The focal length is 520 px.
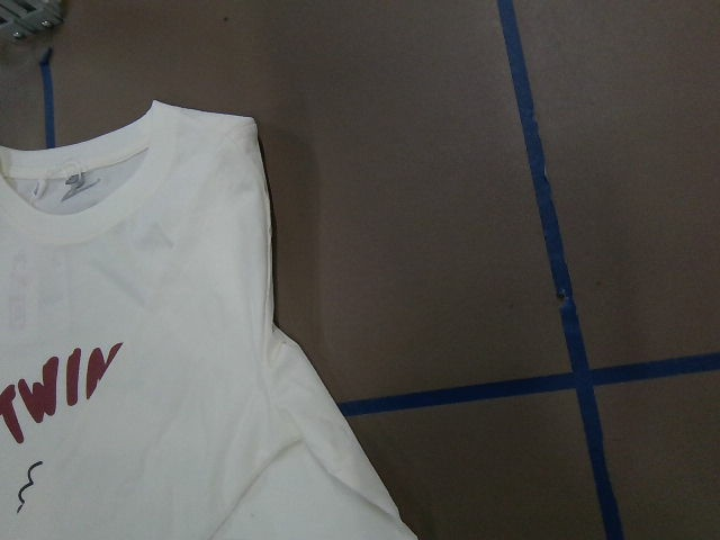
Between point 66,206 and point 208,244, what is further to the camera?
point 66,206

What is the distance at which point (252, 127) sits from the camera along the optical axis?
1.297 feet

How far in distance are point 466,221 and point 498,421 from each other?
0.438 feet

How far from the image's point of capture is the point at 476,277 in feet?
1.15

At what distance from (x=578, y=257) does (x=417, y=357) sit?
0.12m

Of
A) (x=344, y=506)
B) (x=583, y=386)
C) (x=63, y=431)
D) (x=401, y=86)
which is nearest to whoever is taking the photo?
(x=583, y=386)

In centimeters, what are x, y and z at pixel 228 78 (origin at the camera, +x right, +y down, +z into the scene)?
(-10.8, -15.5, 42.3)

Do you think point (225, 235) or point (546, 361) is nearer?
point (546, 361)

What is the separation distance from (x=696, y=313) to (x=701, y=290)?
1.4cm

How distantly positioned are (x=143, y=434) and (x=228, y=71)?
0.30m

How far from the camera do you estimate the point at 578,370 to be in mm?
325

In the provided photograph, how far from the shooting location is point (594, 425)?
319mm

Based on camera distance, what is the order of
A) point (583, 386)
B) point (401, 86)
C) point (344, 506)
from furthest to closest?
point (401, 86) → point (344, 506) → point (583, 386)

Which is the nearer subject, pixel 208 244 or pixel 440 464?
pixel 440 464

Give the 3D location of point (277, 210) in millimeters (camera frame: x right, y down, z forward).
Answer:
(-64, -44, 399)

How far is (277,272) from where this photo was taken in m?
0.39

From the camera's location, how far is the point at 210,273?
1.301 feet

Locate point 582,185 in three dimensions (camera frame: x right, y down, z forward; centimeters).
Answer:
(14.3, -5.4, 33.7)

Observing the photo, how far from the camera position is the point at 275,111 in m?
0.41

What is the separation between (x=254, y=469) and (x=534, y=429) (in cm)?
19.4

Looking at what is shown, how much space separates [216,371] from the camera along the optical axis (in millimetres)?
387

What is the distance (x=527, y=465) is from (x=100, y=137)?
426 mm

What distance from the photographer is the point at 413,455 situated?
0.35m
